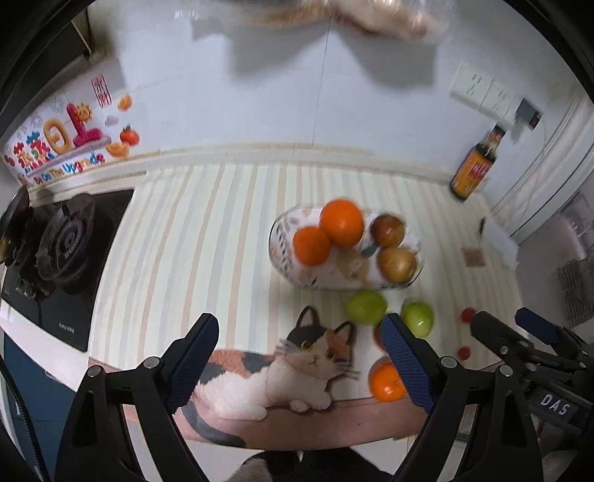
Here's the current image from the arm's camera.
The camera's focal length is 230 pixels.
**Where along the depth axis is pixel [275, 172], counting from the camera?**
approx. 49.1 cm

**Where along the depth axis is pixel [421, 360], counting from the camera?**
approx. 7.2 cm

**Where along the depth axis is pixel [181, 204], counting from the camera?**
approx. 43.5 cm

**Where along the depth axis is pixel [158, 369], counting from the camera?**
approx. 6.4 cm

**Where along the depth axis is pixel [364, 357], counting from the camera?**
approx. 32.0 cm

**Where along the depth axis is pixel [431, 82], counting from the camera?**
approx. 29.7 cm

